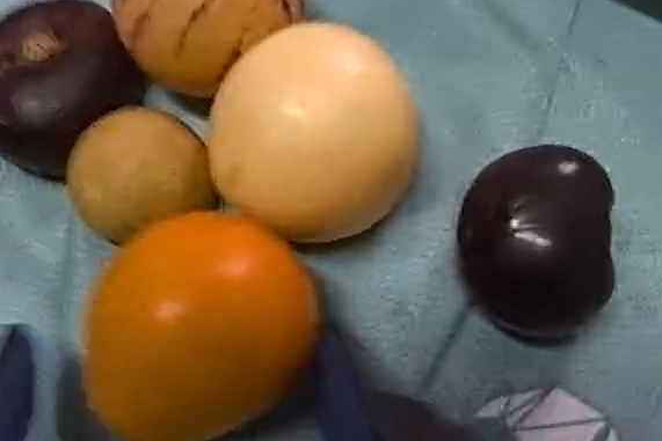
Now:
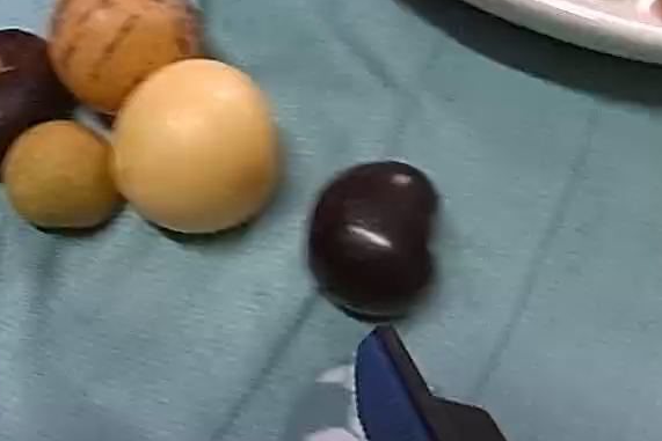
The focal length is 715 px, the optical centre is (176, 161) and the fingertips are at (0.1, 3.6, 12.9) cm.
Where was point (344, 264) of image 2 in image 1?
[509, 275]
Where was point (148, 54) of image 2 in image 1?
[245, 19]
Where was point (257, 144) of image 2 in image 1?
[396, 127]
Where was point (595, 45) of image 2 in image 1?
out of view
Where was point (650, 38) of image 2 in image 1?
out of view
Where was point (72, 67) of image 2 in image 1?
[147, 39]
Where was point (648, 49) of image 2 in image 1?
out of view
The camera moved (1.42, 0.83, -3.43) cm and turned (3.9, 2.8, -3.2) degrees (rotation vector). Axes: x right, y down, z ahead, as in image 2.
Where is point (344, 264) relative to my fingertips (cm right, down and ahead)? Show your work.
Same point in image 1: (509, 275)
Lens distortion: too large to triangulate
Estimated depth: about 14.2 cm
Right of the camera = (x - centre x) * depth / focal length = (344 - 176) * 14.2 / 715 = 3.3 cm
Down from the camera = (y - centre y) * depth / focal length = (264 - 161) * 14.2 / 715 = 2.0 cm
From the fingertips = (right, down, depth) - fingertips = (3.3, 2.0, 14.2) - (0.1, 3.6, 12.9) = (3.2, -1.6, 1.3) cm
If I closed now, would that point be between the fingertips? no
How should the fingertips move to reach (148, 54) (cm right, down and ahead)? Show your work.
Same point in image 1: (245, 19)
Lens distortion: small
With the camera's turn undone = (245, 19) rotated by (-3.9, -2.8, 3.2) degrees = (216, 72)
Parallax in x = 216 - 148 = 68 px
Pixels from centre = 216 - 176 = 40 px
Depth = (focal length * move right - pixels from centre * move ahead) / parallax = (715 * 1.42 - 40 * (-3.43)) / 68 = (1015.3 - (-137.2)) / 68 = 1152.5 / 68 = 16.9 cm
Right of the camera = (x - centre x) * depth / focal length = (148 - 176) * 16.9 / 715 = -0.7 cm
Down from the camera = (y - centre y) * depth / focal length = (54 - 161) * 16.9 / 715 = -2.5 cm
From the fingertips = (right, down, depth) - fingertips = (-0.7, -2.5, 16.9) - (0.1, 3.6, 12.9) = (-0.8, -6.1, 4.0) cm
If I closed now, would that point be between the fingertips? no
